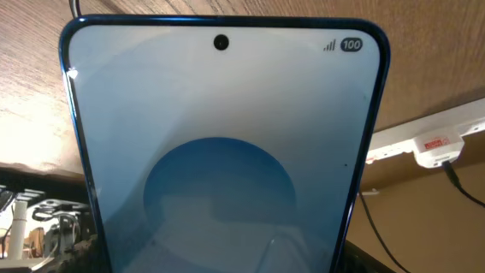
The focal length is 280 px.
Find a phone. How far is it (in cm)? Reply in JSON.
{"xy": [223, 103], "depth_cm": 6.4}
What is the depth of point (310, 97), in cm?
6.2
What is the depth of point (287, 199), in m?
0.075
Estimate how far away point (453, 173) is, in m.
0.359
